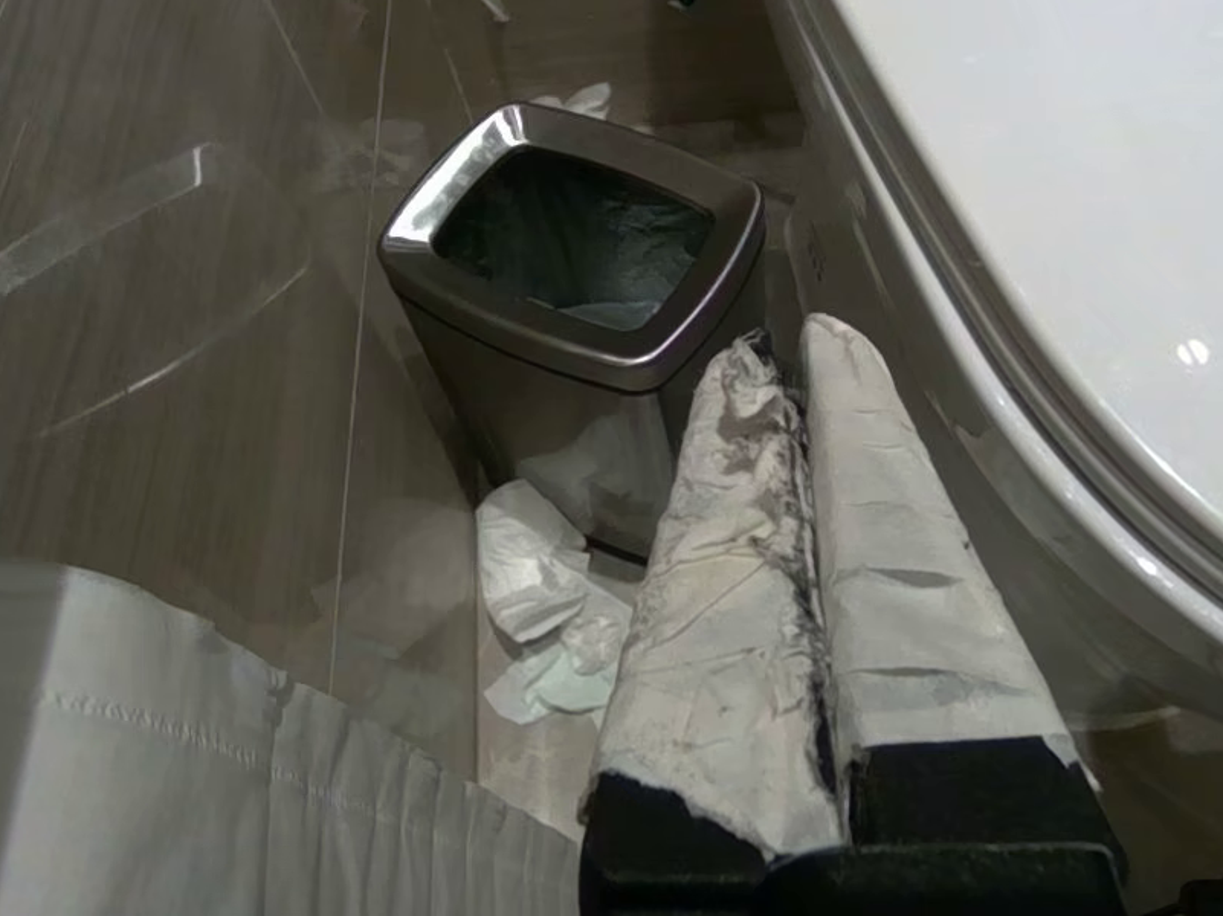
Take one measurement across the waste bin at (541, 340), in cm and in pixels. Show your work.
Physical span ≈ 29.4 cm
Opposite edges: (483, 460), (641, 135)
Span in the image = sqrt((641 - 483)^2 + (460 - 135)^2) = 361 px
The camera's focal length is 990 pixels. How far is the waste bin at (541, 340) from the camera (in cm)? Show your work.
Distance = focal length * physical span / span in the image = 990 * 29.4 / 361 = 80.6 cm
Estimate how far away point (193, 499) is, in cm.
40.4
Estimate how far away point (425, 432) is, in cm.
77.4
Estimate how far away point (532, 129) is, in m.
0.726
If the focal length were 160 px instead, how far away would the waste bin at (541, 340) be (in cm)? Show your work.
Distance = focal length * physical span / span in the image = 160 * 29.4 / 361 = 13.0 cm
